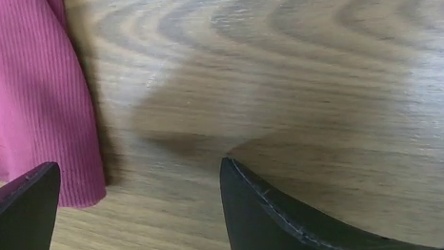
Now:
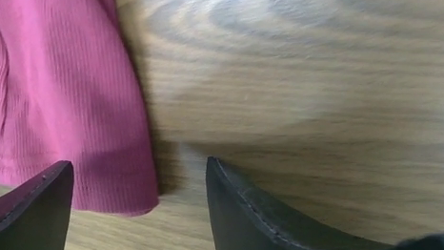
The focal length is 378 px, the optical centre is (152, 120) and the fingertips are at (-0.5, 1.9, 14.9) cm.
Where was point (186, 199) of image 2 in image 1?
[131, 190]
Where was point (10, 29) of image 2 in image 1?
out of view
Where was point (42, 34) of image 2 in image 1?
out of view
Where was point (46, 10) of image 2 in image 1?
out of view
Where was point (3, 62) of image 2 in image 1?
out of view
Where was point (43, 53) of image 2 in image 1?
out of view
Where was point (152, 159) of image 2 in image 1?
[99, 154]
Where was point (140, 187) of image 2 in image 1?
[90, 180]
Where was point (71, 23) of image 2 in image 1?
[21, 25]
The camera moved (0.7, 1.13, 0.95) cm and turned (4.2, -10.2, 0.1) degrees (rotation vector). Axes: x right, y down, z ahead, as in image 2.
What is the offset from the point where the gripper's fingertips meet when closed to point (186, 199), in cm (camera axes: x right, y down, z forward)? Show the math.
In image 1: (131, 190)
Lens distortion: small
With the camera's turn undone = (131, 190) rotated by (-4.2, 10.2, -0.1) degrees = (199, 220)
Parallax in y = 220 - 199 = 21 px
Pixels from centre = 220 - 120 = 100 px
Depth = (focal length × move down - pixels from centre × move ahead) / parallax = (378 × 1.13 - 100 × 0.95) / 21 = (427.14 - 95) / 21 = 332.14 / 21 = 15.8 cm
Right of the camera = (x - centre x) × depth / focal length = (186 - 152) × 15.8 / 378 = 1.4 cm
Down from the camera = (y - centre y) × depth / focal length = (199 - 120) × 15.8 / 378 = 3.3 cm
From the fingertips = (right, down, depth) - fingertips = (1.4, 3.3, 15.8) - (-0.5, 1.9, 14.9) = (1.9, 1.4, 0.9) cm
Between the fingers? maybe
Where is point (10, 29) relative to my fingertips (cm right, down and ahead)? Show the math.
In image 1: out of view, so can't triangulate
Depth by eye ≈ 18.1 cm
Right of the camera = (x - centre x) × depth / focal length = (10 - 152) × 18.1 / 378 = -6.8 cm
Down from the camera = (y - centre y) × depth / focal length = (29 - 120) × 18.1 / 378 = -4.4 cm
From the fingertips = (right, down, depth) - fingertips = (-6.8, -4.4, 18.1) - (-0.5, 1.9, 14.9) = (-6.3, -6.3, 3.2) cm
Between the fingers? no
